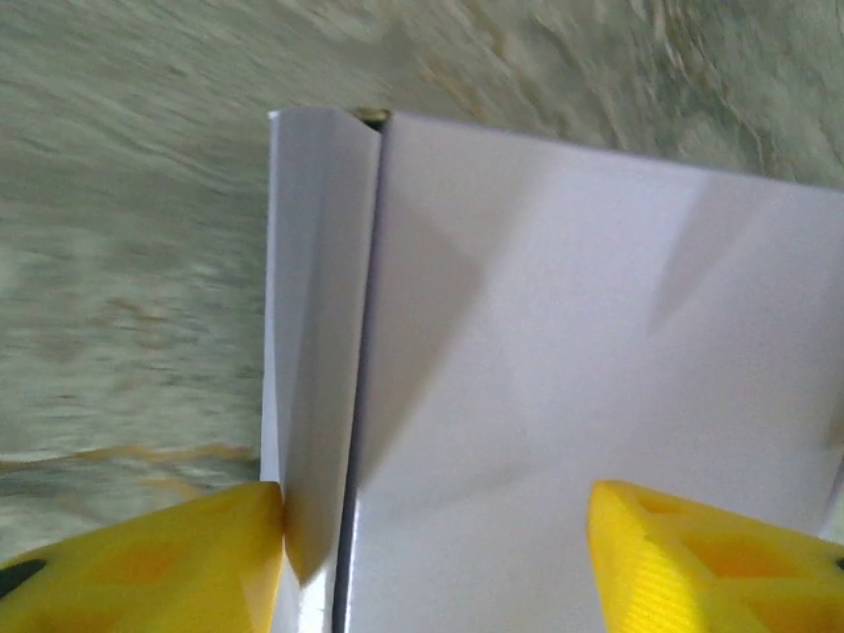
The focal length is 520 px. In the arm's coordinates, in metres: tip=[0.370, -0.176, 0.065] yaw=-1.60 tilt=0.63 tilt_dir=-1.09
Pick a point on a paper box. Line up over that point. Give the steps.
Paper box: pixel (514, 319)
Where the gripper would land: (412, 493)
Offset right in the picture ≈ 0.019 m
Offset up in the picture ≈ 0.034 m
Picture right, in the arm's axes = (cos(yaw), sin(yaw)) = (cos(-1.60), sin(-1.60)) = (-0.029, -1.000)
Picture up, in the arm's axes = (-sin(yaw), cos(yaw)) = (1.000, -0.029)
Move = offset right · picture right + offset up · picture up = 0.019 · (-0.029, -1.000) + 0.034 · (1.000, -0.029) = (0.033, -0.020) m
New position = tip + move = (0.370, -0.176) + (0.033, -0.020) = (0.403, -0.196) m
Distance to move = √(0.033² + (-0.020)²) = 0.039 m
Lined up to begin with (within 0.02 m)? 0.039 ≥ 0.02, so no
